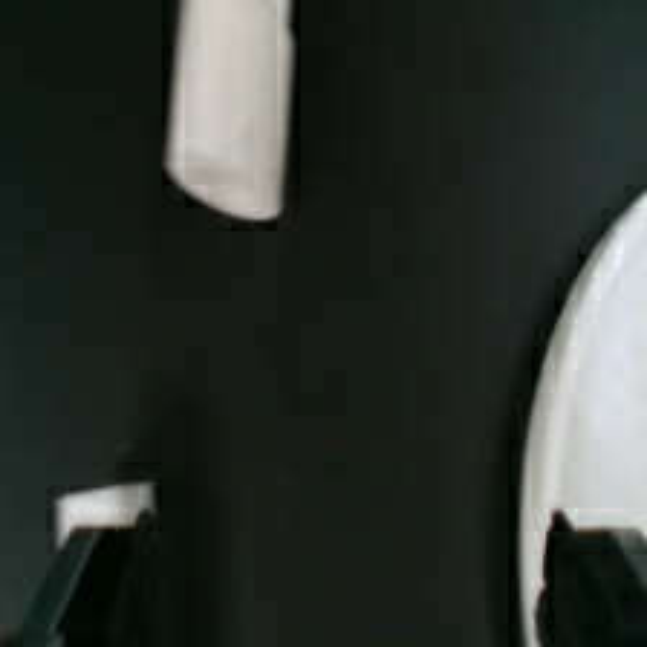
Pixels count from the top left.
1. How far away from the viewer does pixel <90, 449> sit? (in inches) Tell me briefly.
Around 6.4 inches.
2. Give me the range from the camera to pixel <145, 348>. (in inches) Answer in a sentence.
The camera is 6.6 inches from pixel <145, 348>.
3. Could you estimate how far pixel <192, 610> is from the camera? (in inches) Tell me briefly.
Maybe 6.4 inches.
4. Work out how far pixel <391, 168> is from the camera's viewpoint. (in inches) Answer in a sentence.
That's 7.1 inches.
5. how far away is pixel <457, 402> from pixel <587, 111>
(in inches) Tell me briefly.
About 3.4 inches apart.
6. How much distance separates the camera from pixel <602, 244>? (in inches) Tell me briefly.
Approximately 7.0 inches.
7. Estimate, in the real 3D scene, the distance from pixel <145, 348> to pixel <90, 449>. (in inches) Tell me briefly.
1.1 inches
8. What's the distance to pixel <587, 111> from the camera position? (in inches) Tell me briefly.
7.2 inches from the camera.
